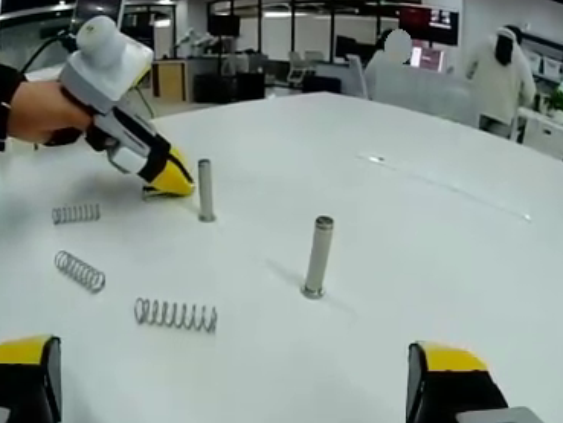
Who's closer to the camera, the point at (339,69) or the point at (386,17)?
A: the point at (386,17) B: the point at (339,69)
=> B
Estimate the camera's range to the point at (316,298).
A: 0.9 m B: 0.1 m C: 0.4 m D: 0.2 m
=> D
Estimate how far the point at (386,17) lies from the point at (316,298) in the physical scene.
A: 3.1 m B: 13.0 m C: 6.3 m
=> C
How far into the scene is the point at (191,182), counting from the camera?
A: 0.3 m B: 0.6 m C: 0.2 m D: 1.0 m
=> A
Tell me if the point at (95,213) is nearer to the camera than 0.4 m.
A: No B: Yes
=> B
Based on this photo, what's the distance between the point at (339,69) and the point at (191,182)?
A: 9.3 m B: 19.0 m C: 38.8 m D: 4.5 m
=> D
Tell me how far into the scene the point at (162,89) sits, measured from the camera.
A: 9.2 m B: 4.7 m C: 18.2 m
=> B
